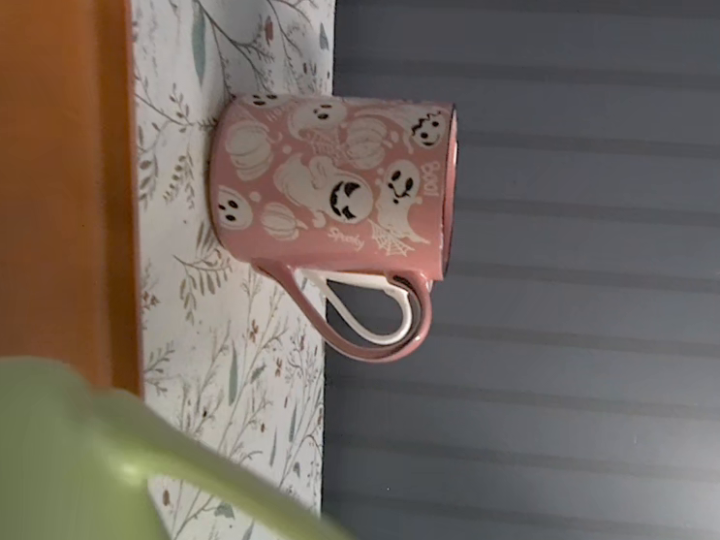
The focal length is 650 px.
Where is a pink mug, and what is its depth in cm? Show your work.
Position in the image: (328, 171)
Endpoints: (213, 221), (450, 235)
Apparent span = √((450 − 213)² + (235 − 221)²) = 237 px
Actual span ≈ 11.6 cm
Depth = focal length × actual span ÷ apparent span = 650 × 11.6 ÷ 237 = 31.8 cm
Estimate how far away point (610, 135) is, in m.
0.584
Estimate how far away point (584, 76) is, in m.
0.579
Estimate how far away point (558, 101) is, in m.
0.583
